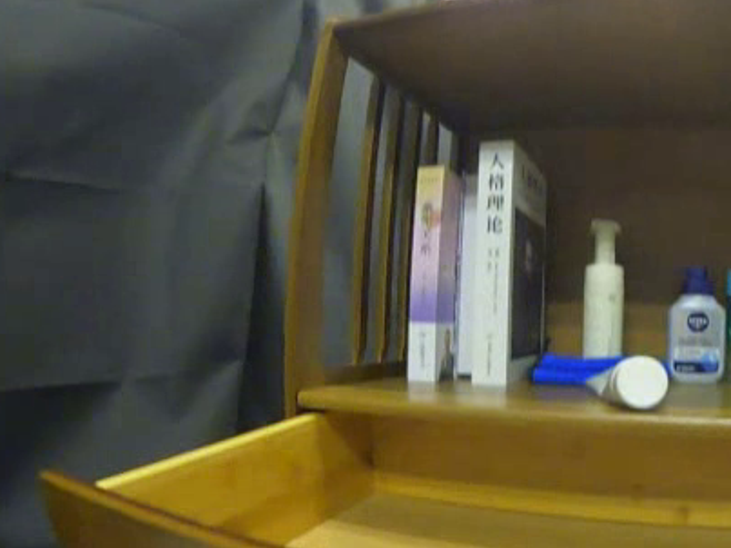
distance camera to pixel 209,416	96.1 cm
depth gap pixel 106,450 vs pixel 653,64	33.6 cm
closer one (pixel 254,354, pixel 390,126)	pixel 390,126
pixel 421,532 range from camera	40.5 cm
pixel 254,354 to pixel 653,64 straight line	81.0 cm
